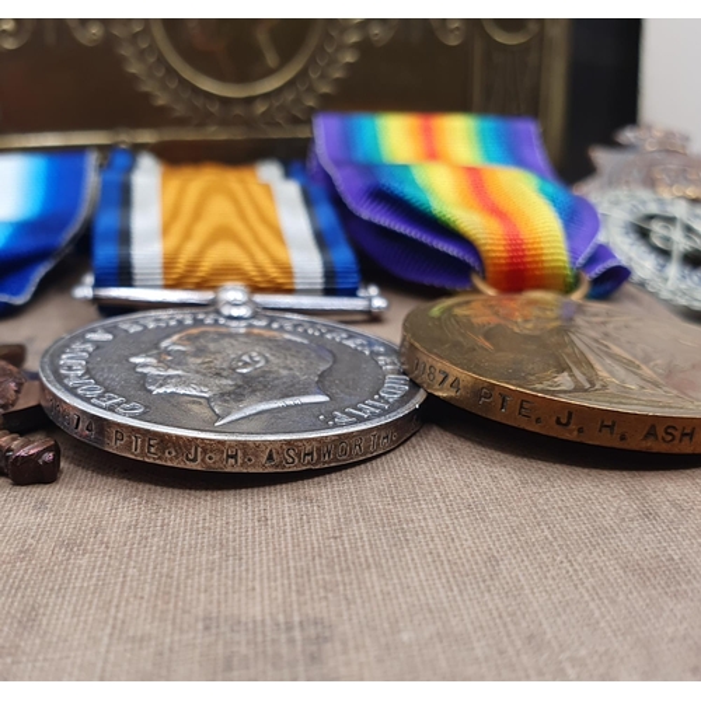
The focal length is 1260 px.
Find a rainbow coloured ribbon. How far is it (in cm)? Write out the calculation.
Pixel: (460, 202)
Edges: (314, 146), (625, 269)
Size in pixels = √((625 - 314)² + (269 - 146)²) = 334 px
Real size ≈ 3.7 cm
Distance = focal length × real size / size in pixels = 1260 × 3.7 / 334 = 14.0 cm
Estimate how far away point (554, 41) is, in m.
0.185
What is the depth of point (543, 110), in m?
0.190
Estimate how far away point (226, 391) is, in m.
0.097
